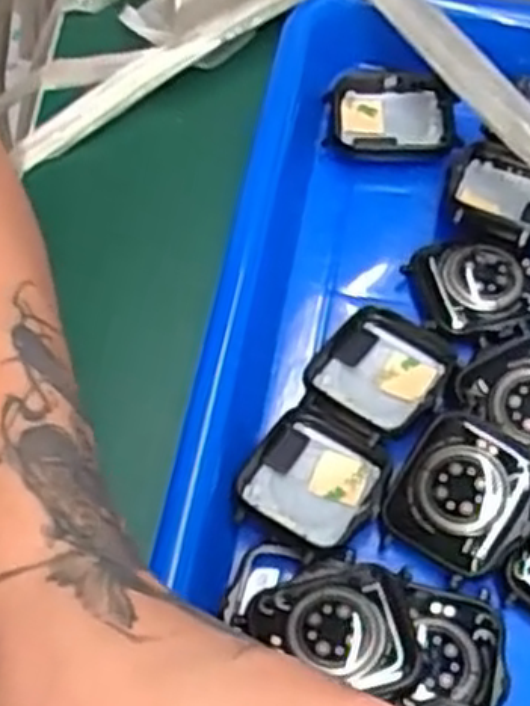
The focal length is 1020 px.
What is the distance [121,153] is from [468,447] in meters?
0.18

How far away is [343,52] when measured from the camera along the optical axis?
1.247 feet

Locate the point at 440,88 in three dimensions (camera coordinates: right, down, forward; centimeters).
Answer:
(6.4, -9.7, 37.3)

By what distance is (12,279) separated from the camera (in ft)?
0.89

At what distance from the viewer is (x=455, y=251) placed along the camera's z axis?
34.0 cm

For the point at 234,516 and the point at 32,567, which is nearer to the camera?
the point at 32,567

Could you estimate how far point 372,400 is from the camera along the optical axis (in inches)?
12.75

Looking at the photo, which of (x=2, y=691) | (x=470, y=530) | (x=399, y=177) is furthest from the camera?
(x=399, y=177)

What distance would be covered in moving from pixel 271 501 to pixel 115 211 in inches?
6.05

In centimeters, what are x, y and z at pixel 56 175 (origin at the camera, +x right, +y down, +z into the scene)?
(-7.8, -6.6, 37.5)

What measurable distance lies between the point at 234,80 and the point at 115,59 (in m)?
0.05

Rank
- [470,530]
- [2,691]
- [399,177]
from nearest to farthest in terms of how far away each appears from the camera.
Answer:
[2,691]
[470,530]
[399,177]

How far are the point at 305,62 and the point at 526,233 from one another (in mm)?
111

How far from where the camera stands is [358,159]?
36.9cm

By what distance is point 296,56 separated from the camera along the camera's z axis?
0.38m

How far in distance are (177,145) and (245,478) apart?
0.500 feet

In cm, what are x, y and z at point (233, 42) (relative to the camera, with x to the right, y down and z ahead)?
(-1.2, -11.9, 38.7)

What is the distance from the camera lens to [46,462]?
0.22 m

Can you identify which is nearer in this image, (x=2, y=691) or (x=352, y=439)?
(x=2, y=691)

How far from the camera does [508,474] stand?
0.951 ft

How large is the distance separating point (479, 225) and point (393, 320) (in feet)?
0.14

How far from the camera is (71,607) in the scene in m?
0.20

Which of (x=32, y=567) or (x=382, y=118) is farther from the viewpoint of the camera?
(x=382, y=118)
